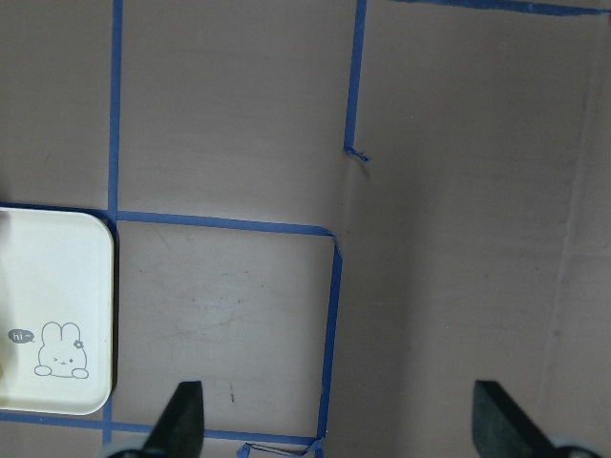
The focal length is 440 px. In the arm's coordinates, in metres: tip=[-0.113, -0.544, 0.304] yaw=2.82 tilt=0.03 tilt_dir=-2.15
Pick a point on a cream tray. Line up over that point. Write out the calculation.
Cream tray: at (56, 286)
Where the gripper would land: (319, 260)
Offset right in the picture ≈ -0.281 m
Offset up in the picture ≈ -0.022 m
Picture right, in the arm's axes = (cos(yaw), sin(yaw)) = (cos(2.82), sin(2.82)) = (-0.949, 0.316)
Picture up, in the arm's axes = (-sin(yaw), cos(yaw)) = (-0.316, -0.949)
Move = offset right × picture right + offset up × picture up = -0.281 × (-0.949, 0.316) + (-0.022) × (-0.316, -0.949) = (0.274, -0.068) m
Target = tip + move = (-0.113, -0.544) + (0.274, -0.068) = (0.161, -0.612) m
Length of the move = √(0.274² + (-0.068)²) = 0.282 m
Lined up to begin with (within 0.02 m)? 0.282 ≥ 0.02, so no
